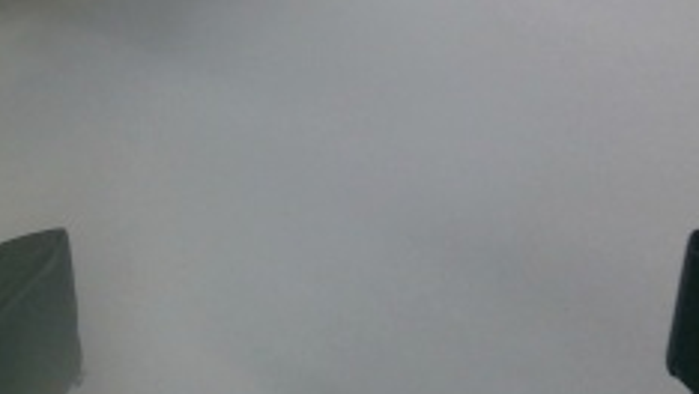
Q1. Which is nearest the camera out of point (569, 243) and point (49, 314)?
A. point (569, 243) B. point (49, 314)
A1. B

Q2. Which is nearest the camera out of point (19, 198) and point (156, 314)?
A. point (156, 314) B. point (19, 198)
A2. A

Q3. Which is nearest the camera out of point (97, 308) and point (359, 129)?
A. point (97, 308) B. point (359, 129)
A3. A

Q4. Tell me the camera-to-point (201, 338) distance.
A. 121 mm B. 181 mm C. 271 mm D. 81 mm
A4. B

